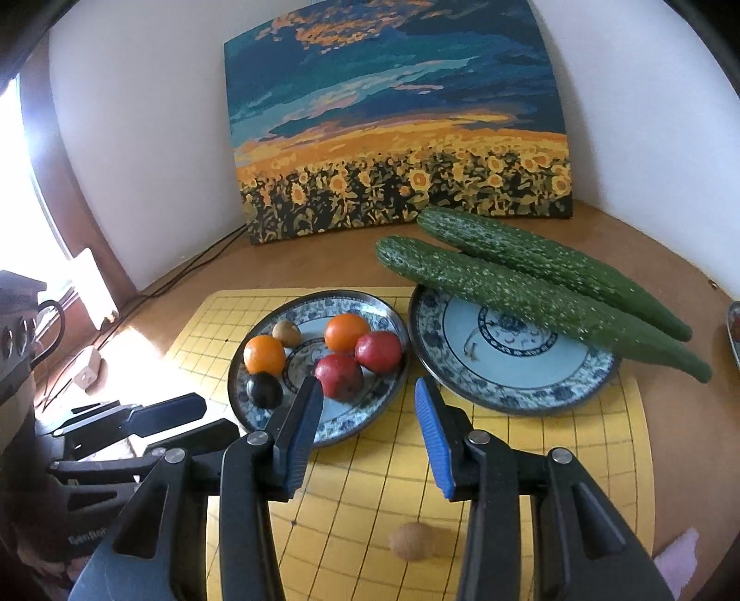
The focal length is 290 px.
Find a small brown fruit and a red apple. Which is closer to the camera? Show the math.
Small brown fruit: at (286, 330), depth ≈ 22.4 cm
Red apple: at (379, 349), depth ≈ 18.0 cm
Compare the depths: 18.0 < 22.4
Answer: red apple
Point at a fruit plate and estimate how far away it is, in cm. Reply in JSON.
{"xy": [504, 364], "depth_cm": 18.1}
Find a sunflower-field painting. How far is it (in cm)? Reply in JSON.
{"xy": [373, 111], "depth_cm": 30.8}
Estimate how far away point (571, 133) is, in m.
0.287
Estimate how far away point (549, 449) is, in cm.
13.4
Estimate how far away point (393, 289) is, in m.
0.272
